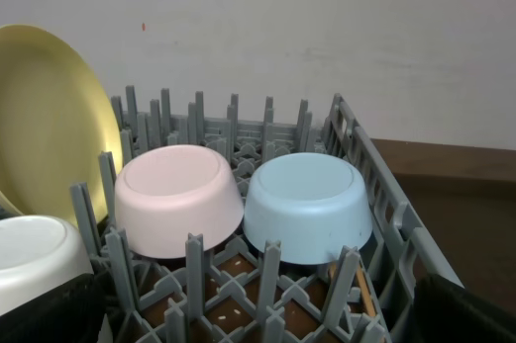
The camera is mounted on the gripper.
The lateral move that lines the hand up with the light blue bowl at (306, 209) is 0.04 meters right.
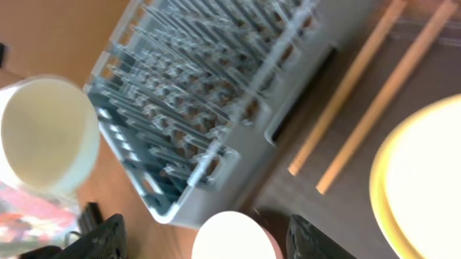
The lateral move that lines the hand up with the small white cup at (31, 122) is 0.10 meters left.
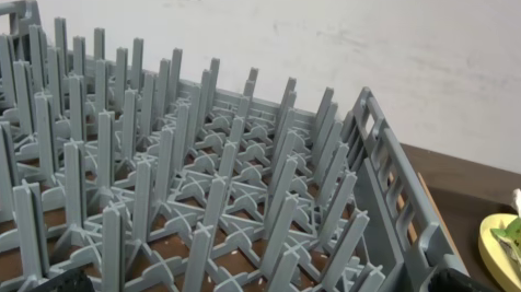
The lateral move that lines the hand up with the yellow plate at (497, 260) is 0.25 meters right.
